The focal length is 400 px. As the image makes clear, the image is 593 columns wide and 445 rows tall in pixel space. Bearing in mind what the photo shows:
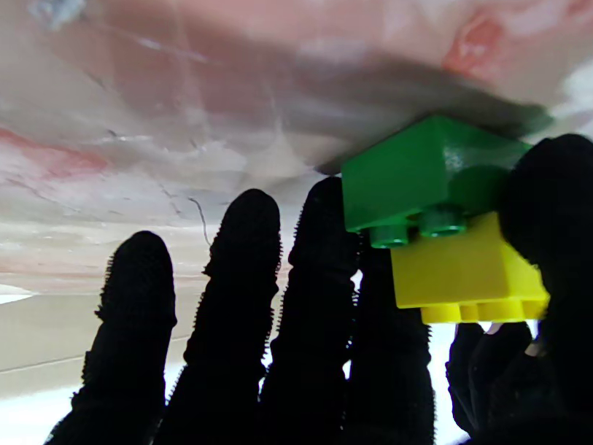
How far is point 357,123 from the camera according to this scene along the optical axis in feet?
0.297

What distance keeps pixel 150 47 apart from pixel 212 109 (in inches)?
0.79

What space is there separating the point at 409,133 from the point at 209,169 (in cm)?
5.5

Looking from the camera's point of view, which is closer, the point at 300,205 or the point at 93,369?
the point at 93,369

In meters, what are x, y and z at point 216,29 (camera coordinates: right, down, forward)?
(-0.012, -0.030, 0.062)

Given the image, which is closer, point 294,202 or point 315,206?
point 315,206

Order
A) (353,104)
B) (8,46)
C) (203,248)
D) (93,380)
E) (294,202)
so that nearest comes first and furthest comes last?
(8,46), (353,104), (93,380), (294,202), (203,248)

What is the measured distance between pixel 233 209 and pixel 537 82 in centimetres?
7.9

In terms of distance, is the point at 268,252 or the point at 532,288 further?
the point at 268,252

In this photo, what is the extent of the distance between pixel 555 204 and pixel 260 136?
0.062m

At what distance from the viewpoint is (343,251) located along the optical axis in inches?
4.46

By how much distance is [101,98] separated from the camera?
0.077m

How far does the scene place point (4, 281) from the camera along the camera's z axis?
29.9cm

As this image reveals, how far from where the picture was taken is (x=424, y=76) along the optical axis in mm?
75

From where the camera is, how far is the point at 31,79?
0.231 ft

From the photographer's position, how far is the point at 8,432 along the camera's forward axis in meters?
0.343

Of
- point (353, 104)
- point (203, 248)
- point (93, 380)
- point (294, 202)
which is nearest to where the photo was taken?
point (353, 104)

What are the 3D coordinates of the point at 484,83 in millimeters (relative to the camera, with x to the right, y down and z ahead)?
(37, -27, 79)

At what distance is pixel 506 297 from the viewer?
84 mm

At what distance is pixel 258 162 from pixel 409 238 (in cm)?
4.4

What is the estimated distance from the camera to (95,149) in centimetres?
9.7

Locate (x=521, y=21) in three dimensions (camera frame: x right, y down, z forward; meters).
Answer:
(0.035, -0.032, 0.064)

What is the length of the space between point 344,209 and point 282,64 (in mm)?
45
